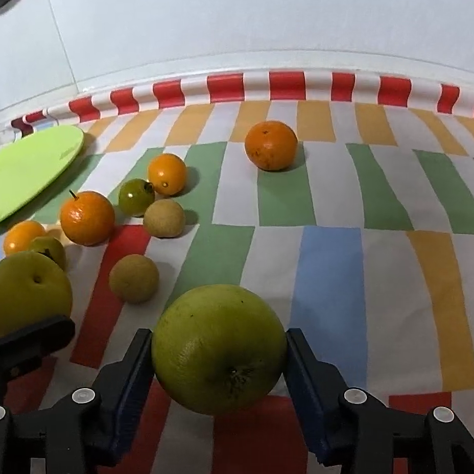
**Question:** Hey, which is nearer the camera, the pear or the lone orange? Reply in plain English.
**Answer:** The pear, by the look of it.

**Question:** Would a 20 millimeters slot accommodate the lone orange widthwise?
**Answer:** No.

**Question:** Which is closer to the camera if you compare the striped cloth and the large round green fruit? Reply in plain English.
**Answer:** The closer one is the large round green fruit.

